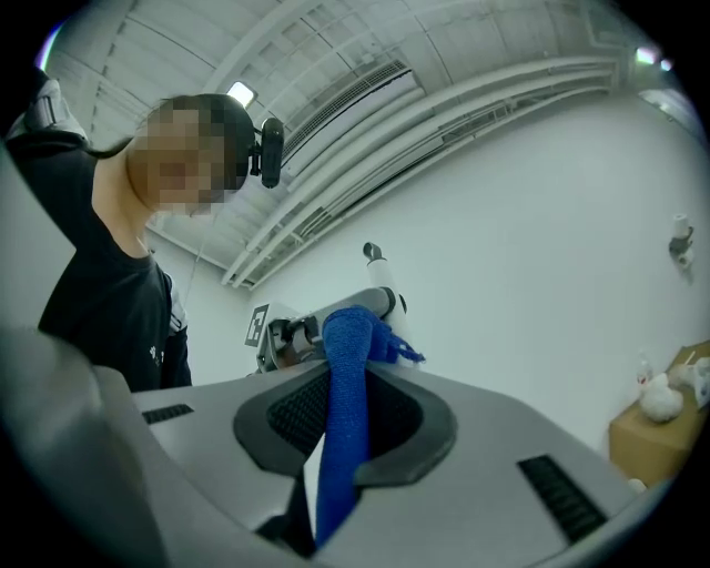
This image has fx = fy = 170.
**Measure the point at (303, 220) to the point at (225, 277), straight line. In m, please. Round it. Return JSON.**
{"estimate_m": 1.54}

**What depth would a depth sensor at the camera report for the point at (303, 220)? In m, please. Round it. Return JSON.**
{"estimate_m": 1.54}

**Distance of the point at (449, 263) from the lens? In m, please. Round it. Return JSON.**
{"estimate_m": 0.84}

